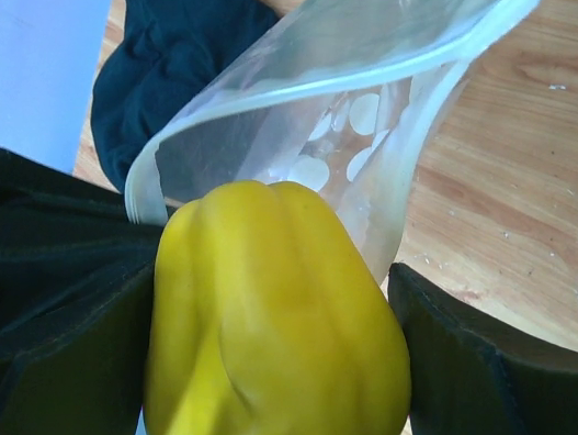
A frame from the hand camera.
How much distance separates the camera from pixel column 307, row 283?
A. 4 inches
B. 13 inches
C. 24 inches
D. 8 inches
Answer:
A.
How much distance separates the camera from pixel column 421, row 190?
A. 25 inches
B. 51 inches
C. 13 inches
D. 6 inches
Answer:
C.
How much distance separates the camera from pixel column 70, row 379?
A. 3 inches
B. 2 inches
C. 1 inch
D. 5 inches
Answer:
A.
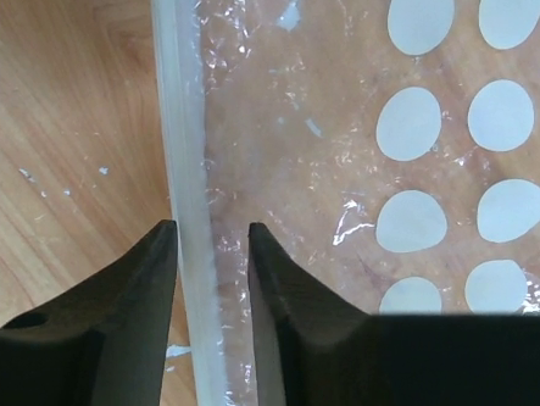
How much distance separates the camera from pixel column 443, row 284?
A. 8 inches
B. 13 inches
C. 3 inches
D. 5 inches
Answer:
A.
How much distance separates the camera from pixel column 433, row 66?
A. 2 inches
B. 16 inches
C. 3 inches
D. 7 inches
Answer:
D.
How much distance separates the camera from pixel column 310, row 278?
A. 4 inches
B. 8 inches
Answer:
A.
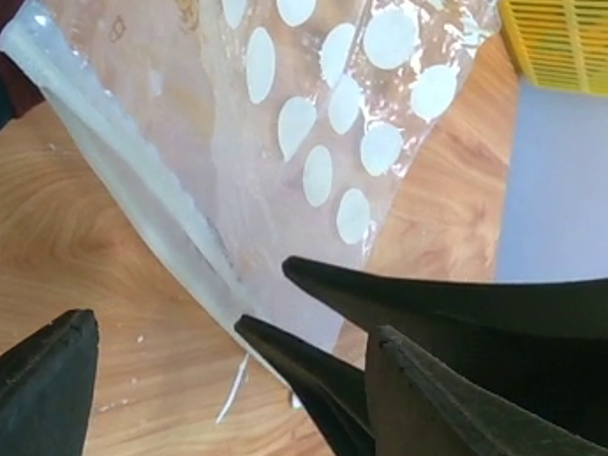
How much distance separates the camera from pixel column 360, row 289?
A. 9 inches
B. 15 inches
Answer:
A.
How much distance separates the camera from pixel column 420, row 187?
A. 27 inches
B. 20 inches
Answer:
B.
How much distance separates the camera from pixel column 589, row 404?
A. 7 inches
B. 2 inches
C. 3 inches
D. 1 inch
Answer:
A.
